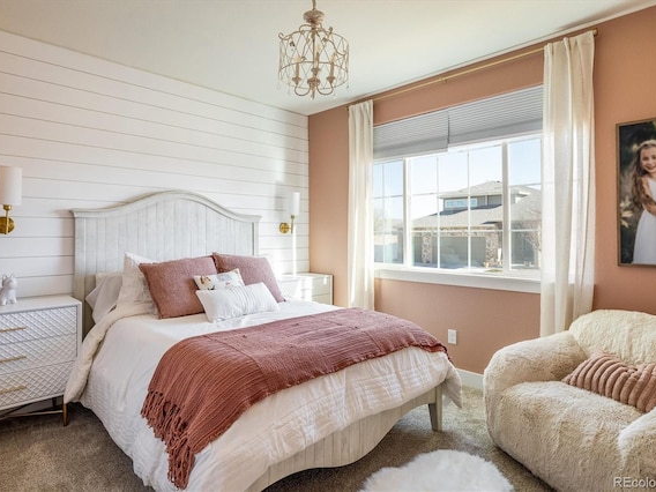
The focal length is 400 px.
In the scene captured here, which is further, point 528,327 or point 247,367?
point 528,327

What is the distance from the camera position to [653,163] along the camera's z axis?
238cm

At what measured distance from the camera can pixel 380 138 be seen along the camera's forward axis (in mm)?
3820

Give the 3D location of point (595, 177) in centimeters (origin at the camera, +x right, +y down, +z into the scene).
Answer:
(171, -44, 259)

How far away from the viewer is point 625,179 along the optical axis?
248cm

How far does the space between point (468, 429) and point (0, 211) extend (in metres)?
3.31

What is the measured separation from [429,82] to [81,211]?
116 inches

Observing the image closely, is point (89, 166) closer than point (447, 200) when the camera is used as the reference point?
Yes

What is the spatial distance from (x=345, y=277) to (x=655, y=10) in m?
2.98

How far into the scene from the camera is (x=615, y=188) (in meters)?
2.52

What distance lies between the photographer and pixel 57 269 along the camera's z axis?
9.17ft

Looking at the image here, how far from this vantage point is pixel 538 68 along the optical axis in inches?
112

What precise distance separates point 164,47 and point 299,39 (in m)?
1.00

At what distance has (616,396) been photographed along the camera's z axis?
75.1 inches

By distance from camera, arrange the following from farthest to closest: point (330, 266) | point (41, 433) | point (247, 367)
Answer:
1. point (330, 266)
2. point (41, 433)
3. point (247, 367)

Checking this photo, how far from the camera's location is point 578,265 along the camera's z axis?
2596mm

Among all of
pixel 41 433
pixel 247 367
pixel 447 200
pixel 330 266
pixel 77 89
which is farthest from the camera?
pixel 330 266

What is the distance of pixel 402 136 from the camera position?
3.66 m

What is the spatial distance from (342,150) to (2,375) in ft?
10.7

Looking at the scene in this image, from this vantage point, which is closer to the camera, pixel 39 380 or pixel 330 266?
pixel 39 380

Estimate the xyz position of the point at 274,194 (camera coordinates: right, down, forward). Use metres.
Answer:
(-0.57, -0.54, 4.17)

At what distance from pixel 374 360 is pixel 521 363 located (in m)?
0.82

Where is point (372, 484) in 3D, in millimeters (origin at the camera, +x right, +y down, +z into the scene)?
(210, 1135, 1897)
